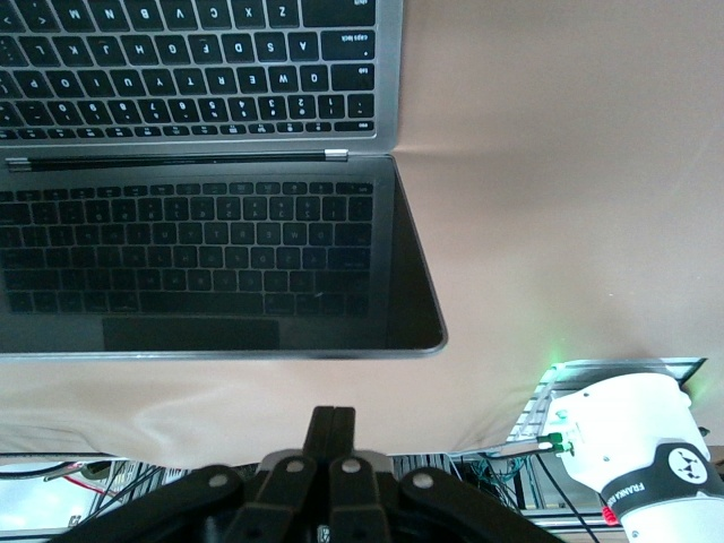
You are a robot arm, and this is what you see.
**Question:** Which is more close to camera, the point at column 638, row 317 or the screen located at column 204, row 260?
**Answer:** The screen located at column 204, row 260

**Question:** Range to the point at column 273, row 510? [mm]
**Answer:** Approximately 91 mm

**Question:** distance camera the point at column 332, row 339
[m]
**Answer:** Approximately 0.174 m

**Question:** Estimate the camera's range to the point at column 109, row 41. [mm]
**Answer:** Approximately 247 mm

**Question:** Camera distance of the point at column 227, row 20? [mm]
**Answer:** Approximately 242 mm

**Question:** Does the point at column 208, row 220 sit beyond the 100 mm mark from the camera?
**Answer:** Yes

